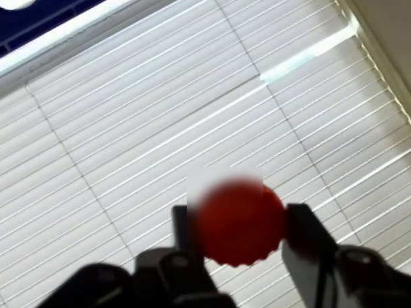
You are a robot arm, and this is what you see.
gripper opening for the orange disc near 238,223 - 1 inch.
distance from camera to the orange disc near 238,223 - 6 inches.
